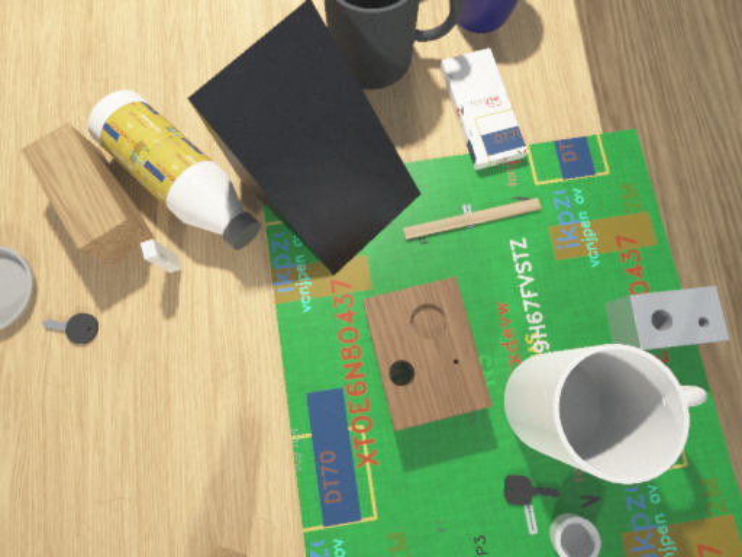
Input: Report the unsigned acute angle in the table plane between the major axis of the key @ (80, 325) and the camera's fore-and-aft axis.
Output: 79°
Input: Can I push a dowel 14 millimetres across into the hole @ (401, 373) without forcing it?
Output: yes
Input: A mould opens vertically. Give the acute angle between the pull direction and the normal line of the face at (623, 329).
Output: 90°
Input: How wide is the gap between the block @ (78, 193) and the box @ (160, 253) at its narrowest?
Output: 21 millimetres
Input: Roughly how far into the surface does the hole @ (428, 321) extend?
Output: 4 millimetres
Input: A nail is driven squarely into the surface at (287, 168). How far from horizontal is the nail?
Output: 43°
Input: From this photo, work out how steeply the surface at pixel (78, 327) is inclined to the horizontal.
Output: 0°
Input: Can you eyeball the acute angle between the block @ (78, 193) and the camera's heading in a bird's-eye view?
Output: 35°
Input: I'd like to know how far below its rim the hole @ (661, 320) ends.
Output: 21 millimetres
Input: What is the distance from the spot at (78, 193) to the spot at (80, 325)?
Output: 111 millimetres
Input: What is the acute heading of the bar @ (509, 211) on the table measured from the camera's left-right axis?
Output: 13°
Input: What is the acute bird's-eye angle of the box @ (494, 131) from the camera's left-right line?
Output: 74°
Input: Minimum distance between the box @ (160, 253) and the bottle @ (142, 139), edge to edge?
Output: 25 millimetres
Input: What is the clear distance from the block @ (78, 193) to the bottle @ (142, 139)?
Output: 5 millimetres
